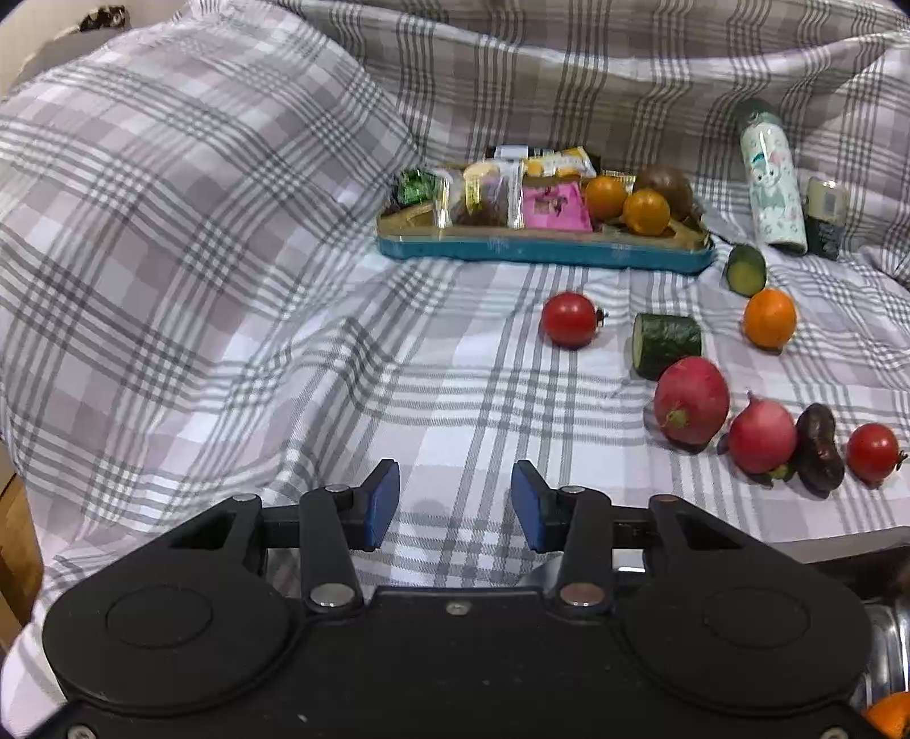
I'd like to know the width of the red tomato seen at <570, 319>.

Somewhere near 1.4 in.

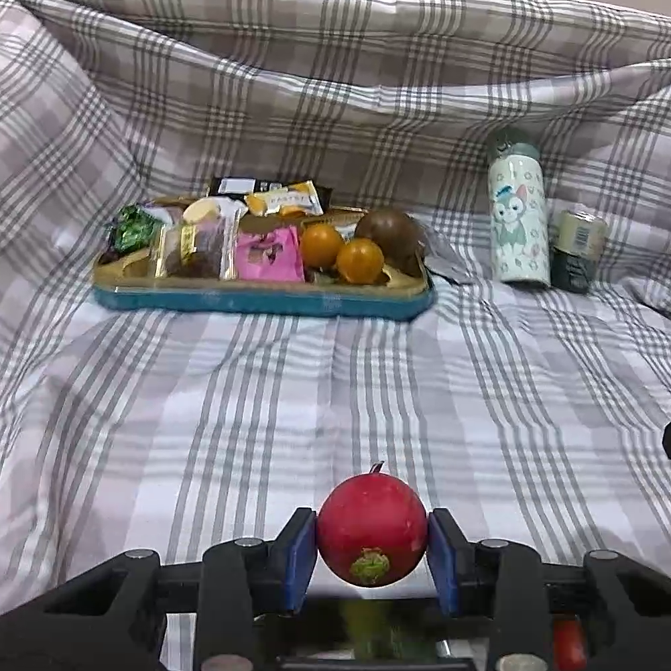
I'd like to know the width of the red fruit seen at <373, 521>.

Somewhere near 1.3 in.

